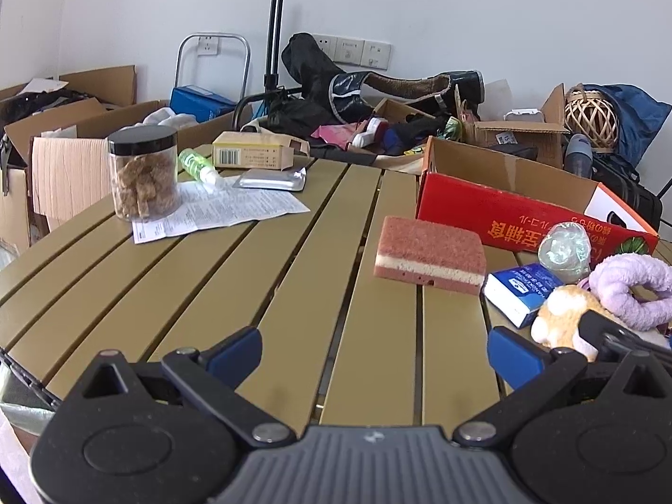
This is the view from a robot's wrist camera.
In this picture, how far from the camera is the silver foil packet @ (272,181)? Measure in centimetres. 46.3 centimetres
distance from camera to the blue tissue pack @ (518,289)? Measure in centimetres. 28.6 centimetres
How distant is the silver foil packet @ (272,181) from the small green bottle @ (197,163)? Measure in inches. 4.5 inches
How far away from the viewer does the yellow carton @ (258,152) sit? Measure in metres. 0.501 metres
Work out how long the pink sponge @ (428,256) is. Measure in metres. 0.099 metres
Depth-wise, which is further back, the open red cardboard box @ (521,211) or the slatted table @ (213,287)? The open red cardboard box
